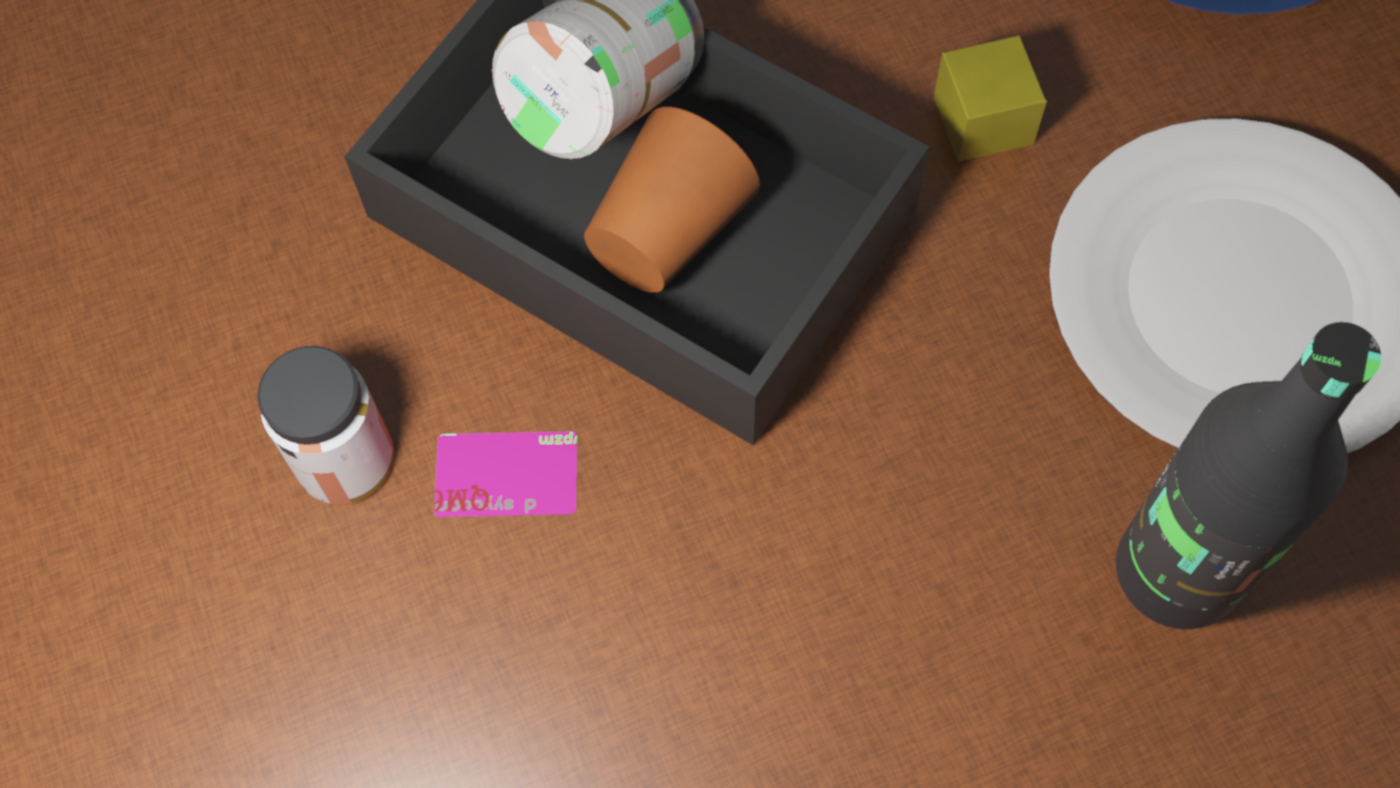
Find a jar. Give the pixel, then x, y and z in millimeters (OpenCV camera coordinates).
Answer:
[325,424], at (-207, 17, 951)

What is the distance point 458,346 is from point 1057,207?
399mm

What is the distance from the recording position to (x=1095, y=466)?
1.050m

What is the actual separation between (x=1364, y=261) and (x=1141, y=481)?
213mm

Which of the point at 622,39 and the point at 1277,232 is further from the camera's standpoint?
the point at 1277,232

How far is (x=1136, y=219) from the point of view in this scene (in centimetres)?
111.0

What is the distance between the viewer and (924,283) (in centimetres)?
110.2

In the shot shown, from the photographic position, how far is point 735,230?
111.7 centimetres

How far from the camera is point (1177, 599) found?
96.6 centimetres

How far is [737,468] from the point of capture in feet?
3.454

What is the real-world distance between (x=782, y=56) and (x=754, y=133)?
0.067 metres

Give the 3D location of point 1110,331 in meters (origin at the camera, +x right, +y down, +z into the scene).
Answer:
(0.257, -0.039, 1.075)

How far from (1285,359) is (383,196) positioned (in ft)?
1.882

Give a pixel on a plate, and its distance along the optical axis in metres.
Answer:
[1225, 270], 1.099 metres

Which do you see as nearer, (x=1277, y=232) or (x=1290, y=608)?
(x=1290, y=608)

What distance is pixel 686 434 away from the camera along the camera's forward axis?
106.2 centimetres

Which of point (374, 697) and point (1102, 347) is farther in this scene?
point (1102, 347)

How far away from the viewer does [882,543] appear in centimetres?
103.2

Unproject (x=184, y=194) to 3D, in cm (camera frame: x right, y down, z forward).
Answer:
(-34.1, -13.2, 113.7)
